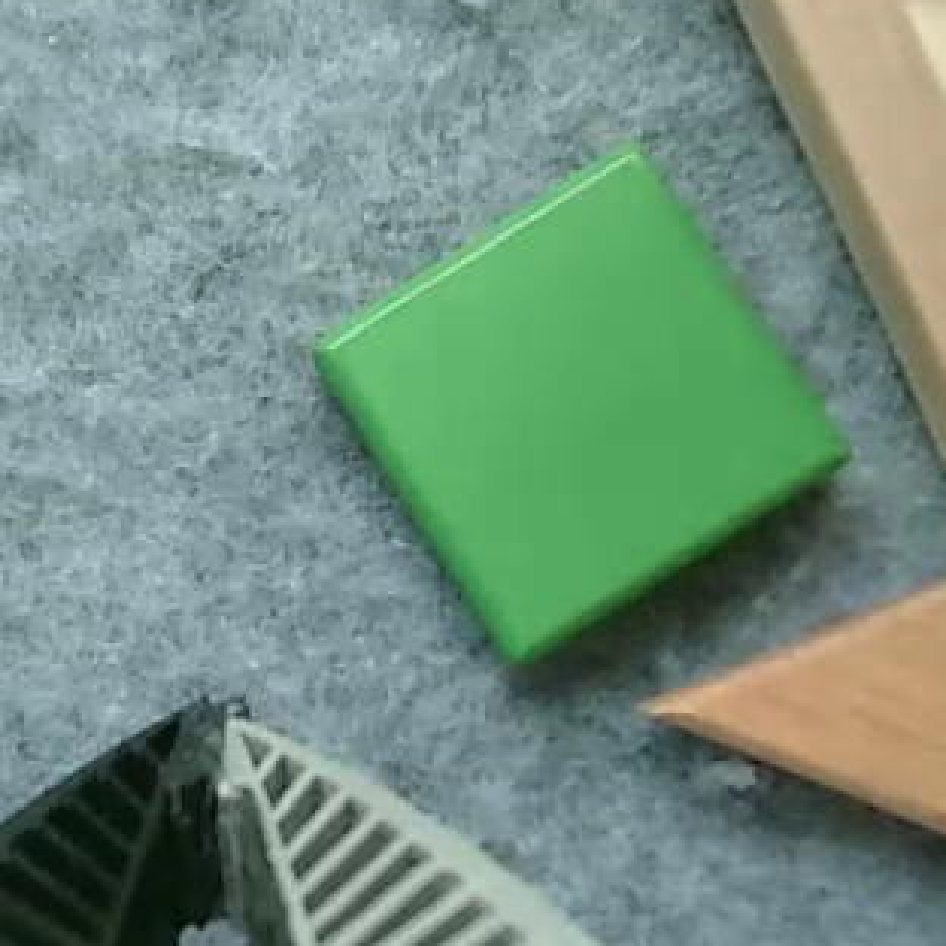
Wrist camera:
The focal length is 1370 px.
### If the green square drifted to the right in the image and the tan triangle didn't move, would the two get closer horizontally?
Yes

### If a horizontal line swept up the image from its bottom edge, which would it touch first, the green square or the tan triangle?
The tan triangle

### If the photo were rotated 90 degrees counterclockwise, would the green square appear above or below the tan triangle?
Below

